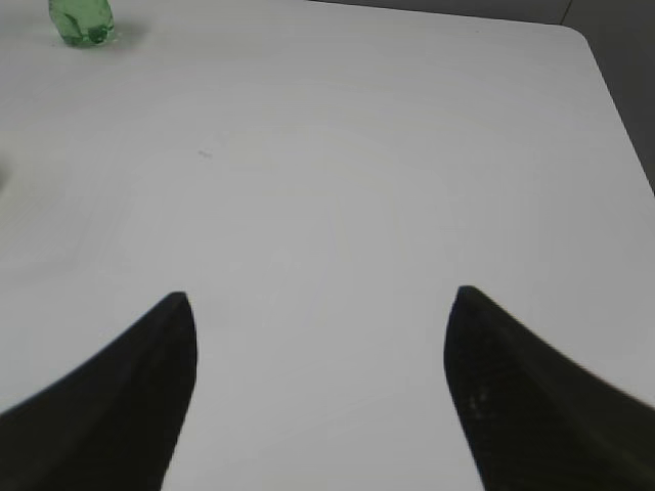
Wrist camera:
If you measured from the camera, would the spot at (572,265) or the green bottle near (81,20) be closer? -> The spot at (572,265) is nearer the lens.
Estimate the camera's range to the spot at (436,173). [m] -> About 0.443 metres from the camera.
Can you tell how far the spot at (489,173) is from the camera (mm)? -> Close to 445 millimetres.
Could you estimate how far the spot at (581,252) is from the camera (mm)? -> Roughly 397 millimetres.
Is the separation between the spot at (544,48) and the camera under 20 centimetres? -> No.
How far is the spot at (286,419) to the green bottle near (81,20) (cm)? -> ~43.5 centimetres
